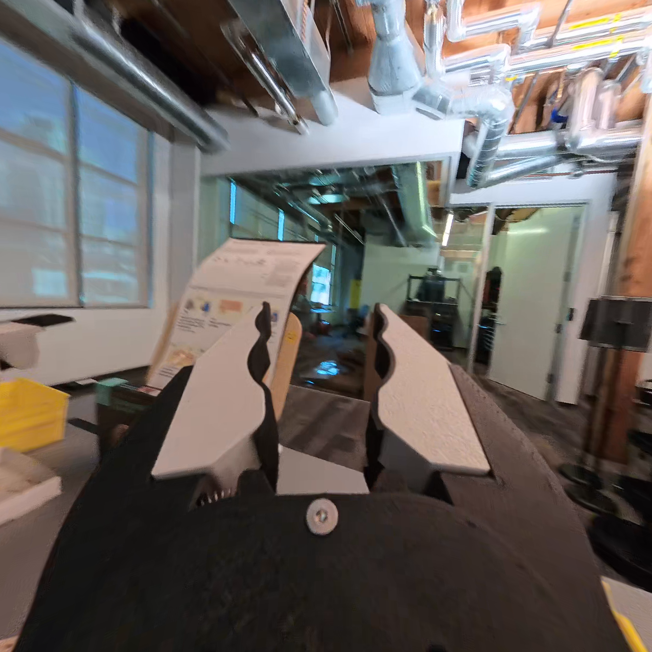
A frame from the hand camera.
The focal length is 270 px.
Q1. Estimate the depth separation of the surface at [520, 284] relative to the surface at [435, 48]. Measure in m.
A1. approximately 2.06 m

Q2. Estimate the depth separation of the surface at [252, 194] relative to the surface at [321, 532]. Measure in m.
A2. approximately 4.88 m

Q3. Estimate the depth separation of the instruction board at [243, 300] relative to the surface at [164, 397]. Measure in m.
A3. approximately 0.50 m

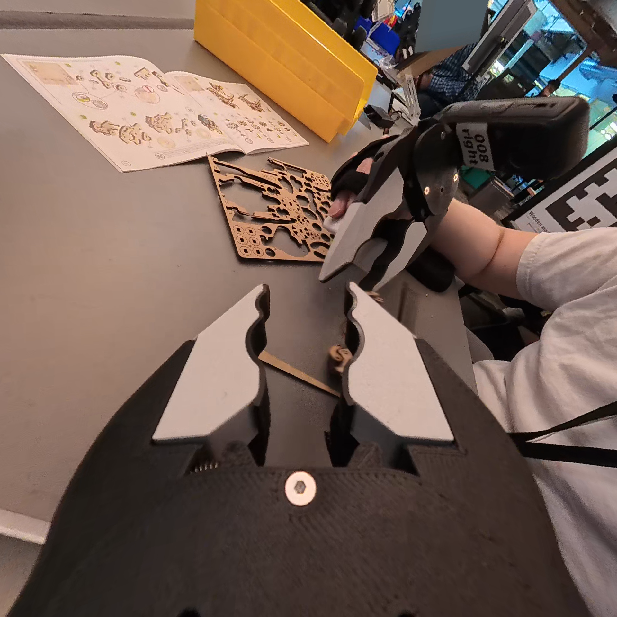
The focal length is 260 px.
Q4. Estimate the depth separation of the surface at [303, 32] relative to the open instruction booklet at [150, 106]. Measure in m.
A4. approximately 0.10 m

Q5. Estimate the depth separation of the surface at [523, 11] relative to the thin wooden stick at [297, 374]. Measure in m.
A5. approximately 1.02 m

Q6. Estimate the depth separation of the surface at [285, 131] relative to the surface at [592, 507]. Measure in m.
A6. approximately 0.17 m

